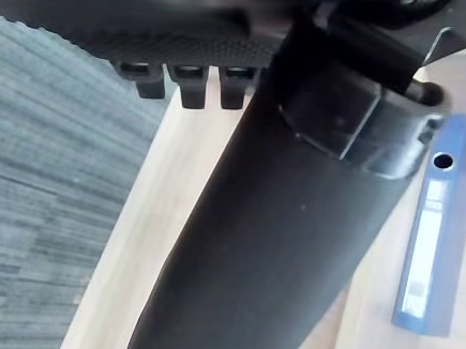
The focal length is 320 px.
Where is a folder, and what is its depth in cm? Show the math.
Pixel: (433, 240)
Edges: (419, 332), (462, 114)
Size in pixels = √((462 − 419)² + (332 − 114)²) = 222 px
Real size ≈ 30.5 cm
Distance from the camera = focal length × real size ÷ size in pixels = 320 × 30.5 ÷ 222 = 44.0 cm
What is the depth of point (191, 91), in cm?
15.2
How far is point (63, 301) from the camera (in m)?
0.566
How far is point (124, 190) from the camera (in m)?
0.630
